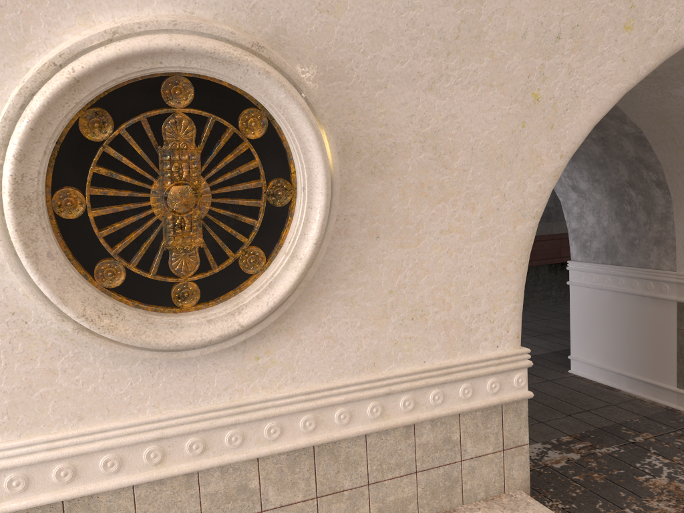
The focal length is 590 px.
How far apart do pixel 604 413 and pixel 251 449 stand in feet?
13.0

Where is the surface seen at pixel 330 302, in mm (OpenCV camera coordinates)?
(-50, 197, 2545)

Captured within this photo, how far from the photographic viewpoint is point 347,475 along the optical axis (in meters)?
2.67

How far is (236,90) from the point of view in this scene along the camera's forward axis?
206 cm

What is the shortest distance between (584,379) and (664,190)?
218cm

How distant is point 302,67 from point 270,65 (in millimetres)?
157

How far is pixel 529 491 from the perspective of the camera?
10.1 ft

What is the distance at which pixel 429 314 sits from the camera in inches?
108

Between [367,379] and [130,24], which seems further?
[367,379]

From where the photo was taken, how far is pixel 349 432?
2.64 metres

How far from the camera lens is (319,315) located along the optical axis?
254 centimetres

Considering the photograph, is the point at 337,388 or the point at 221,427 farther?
the point at 337,388

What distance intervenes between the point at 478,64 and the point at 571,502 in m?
2.92

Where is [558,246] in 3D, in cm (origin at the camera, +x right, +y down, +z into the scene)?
(491, -23, 1342)

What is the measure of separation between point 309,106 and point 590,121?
1410mm

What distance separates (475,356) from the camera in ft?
9.49

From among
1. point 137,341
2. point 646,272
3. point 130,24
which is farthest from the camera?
point 646,272

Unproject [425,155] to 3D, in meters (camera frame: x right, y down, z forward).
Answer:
(0.35, -0.42, 2.50)

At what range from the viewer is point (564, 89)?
261 cm

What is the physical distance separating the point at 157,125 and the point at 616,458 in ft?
13.0

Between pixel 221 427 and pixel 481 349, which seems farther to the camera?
pixel 481 349

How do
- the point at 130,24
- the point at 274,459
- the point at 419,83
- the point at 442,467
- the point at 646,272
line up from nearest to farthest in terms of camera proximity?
1. the point at 130,24
2. the point at 419,83
3. the point at 274,459
4. the point at 442,467
5. the point at 646,272

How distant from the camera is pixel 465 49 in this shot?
7.63 feet
